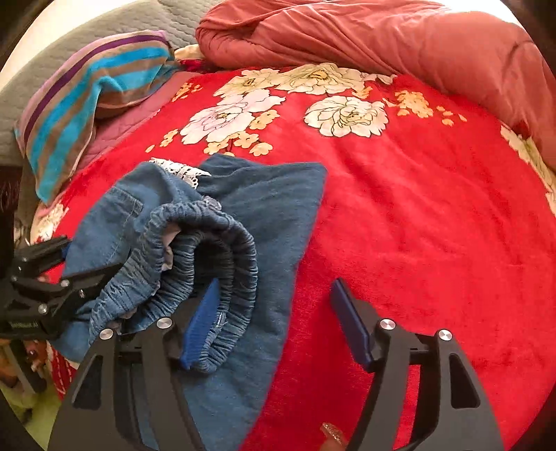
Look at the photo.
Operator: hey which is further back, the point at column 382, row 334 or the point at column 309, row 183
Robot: The point at column 309, row 183
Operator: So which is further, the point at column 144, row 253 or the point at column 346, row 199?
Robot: The point at column 346, row 199
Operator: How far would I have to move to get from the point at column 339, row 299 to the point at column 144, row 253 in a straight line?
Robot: 0.097 m
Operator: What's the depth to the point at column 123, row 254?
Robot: 0.113 m
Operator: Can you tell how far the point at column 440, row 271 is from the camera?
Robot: 0.108 m
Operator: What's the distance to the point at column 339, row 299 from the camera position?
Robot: 0.099 m
